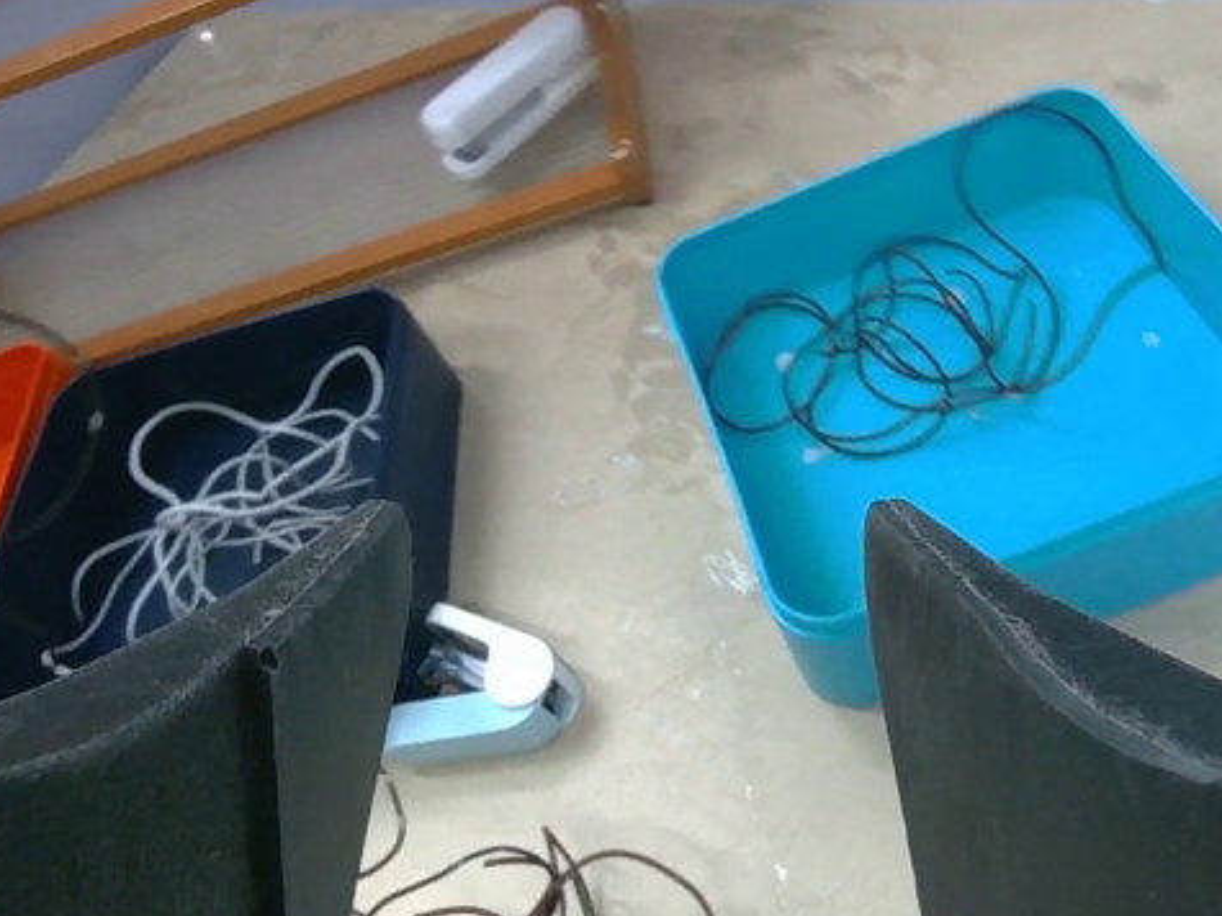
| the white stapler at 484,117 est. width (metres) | 0.04 |
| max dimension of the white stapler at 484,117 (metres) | 0.10 |
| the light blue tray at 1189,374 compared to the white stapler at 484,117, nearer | light blue tray |
